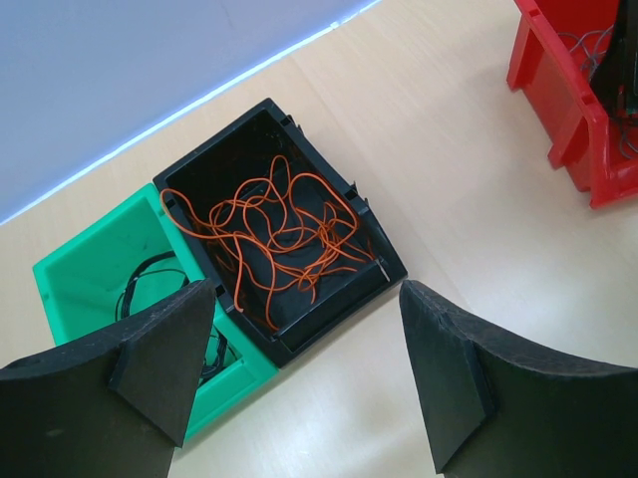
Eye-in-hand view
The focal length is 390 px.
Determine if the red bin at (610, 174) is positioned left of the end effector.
no
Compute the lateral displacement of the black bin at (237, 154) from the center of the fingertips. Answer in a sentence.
With respect to the gripper tips, the lateral displacement of the black bin at (237, 154) is 67 mm left.
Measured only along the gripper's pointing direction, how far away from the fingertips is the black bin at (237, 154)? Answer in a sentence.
The black bin at (237, 154) lies ahead of the gripper tips, along the gripper axis, by 193 mm.
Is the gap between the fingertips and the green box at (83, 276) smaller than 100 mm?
no
